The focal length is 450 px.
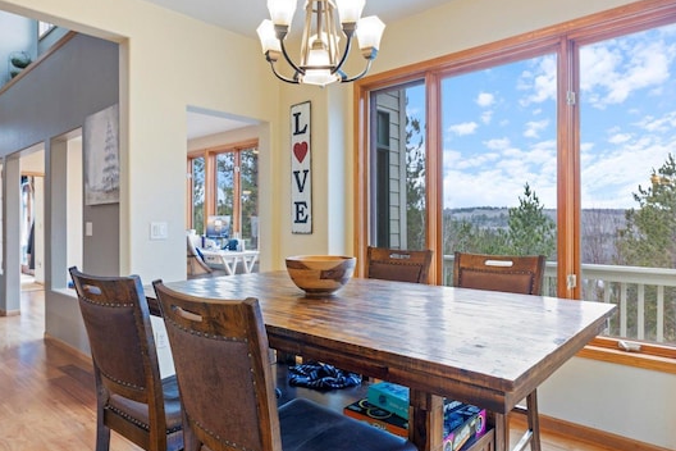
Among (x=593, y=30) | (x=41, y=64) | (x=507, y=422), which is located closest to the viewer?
(x=507, y=422)

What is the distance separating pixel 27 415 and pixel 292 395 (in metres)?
1.95

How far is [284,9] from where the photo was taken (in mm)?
1914

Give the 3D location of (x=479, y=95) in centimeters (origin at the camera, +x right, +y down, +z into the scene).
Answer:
(97, -89, 311)

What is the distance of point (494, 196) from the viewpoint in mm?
3057

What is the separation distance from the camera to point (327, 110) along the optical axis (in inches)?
141

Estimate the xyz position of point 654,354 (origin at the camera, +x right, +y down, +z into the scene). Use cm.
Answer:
(162, 66, 237)

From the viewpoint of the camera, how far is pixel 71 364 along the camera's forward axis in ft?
12.3

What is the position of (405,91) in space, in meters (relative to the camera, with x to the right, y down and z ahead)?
(0.52, -1.04, 3.52)

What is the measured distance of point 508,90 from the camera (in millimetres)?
2985

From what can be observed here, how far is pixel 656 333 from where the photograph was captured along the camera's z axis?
8.01 ft

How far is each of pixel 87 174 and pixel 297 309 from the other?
3.07 metres

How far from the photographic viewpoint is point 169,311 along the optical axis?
3.76 feet

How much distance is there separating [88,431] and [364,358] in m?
2.22

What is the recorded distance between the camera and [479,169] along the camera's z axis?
10.2 ft

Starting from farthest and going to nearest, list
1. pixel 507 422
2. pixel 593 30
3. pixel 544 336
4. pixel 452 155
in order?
pixel 452 155
pixel 593 30
pixel 507 422
pixel 544 336

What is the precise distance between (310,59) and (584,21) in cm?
162

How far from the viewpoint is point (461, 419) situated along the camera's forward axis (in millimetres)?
1439

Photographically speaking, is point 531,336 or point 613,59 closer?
point 531,336

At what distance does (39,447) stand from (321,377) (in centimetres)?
159

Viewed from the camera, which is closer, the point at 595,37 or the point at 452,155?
the point at 595,37

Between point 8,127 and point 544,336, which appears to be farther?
point 8,127

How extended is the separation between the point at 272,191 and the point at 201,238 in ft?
11.8
